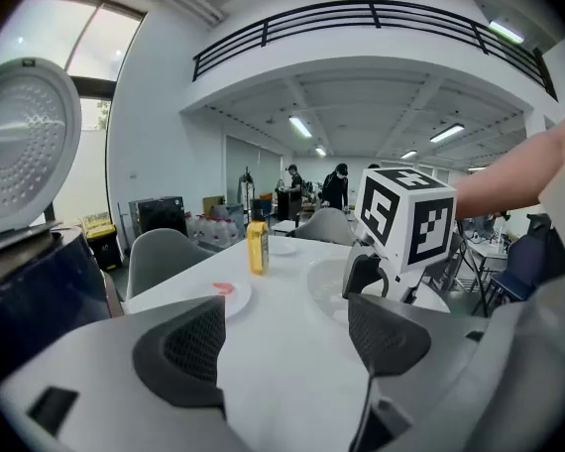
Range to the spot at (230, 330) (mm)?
Estimated at 330 millimeters.

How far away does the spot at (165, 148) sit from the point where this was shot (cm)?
Roughly 312.7 centimeters from the viewpoint.

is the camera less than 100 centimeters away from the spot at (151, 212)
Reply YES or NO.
NO

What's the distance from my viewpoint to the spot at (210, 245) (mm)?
It's roughly 3717 millimeters from the lens.

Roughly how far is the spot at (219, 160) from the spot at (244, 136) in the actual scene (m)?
They're about 1.757 meters apart.

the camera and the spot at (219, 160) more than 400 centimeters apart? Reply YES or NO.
YES

